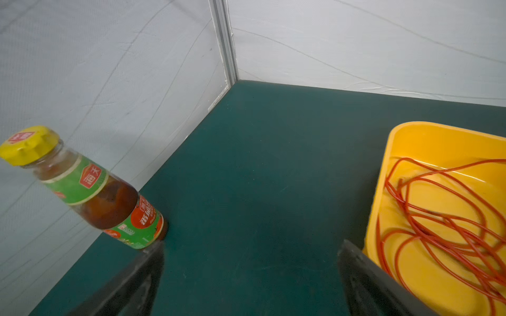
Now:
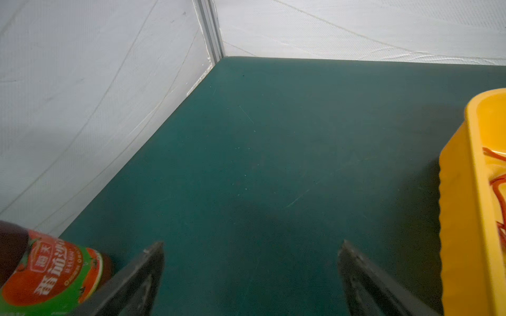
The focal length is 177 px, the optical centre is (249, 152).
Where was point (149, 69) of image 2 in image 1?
[185, 91]
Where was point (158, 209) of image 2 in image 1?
[194, 190]
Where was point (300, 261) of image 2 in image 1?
[286, 222]
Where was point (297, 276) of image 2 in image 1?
[284, 229]
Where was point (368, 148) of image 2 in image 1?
[339, 155]
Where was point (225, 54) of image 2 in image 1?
[239, 78]
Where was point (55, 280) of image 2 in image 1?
[147, 218]
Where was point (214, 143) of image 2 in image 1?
[231, 147]
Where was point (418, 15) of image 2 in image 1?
[384, 61]
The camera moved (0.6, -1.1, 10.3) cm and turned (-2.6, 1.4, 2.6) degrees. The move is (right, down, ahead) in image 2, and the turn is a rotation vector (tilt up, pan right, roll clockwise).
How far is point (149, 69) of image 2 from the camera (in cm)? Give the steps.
In image 1: (185, 91)
Lens distortion: small, but non-square pixels can throw off triangulation
Estimated depth ≈ 31.7 cm
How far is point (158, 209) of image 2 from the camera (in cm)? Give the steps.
In image 1: (194, 190)
Lens distortion: small
With the camera's turn undone = (194, 190) rotated by (2.6, -1.4, -2.6) degrees = (191, 184)
Parallax in x = 191 − 158 = 33 px
Pixels from centre = 191 − 249 = -58 px
Depth = (focal length × move right − pixels from centre × move ahead) ÷ parallax = (177 × 0.6 − (-58) × 10.3) ÷ 33 = (106.2 − (-597.4)) ÷ 33 = 703.6 ÷ 33 = 21.3 cm
